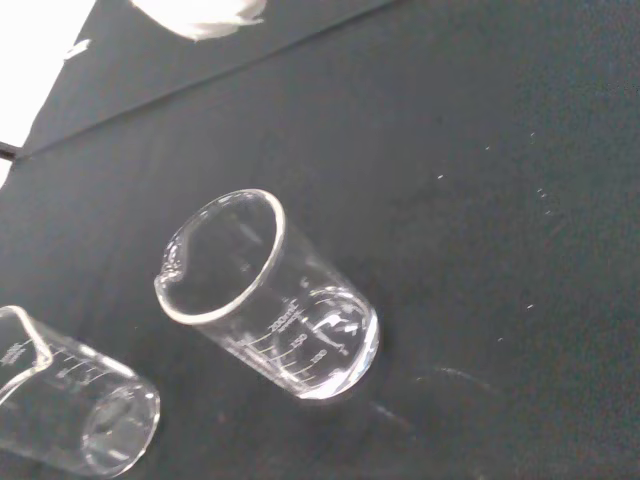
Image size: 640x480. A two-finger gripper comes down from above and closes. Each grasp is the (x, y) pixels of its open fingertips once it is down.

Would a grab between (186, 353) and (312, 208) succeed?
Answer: Yes

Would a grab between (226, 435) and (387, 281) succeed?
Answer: No

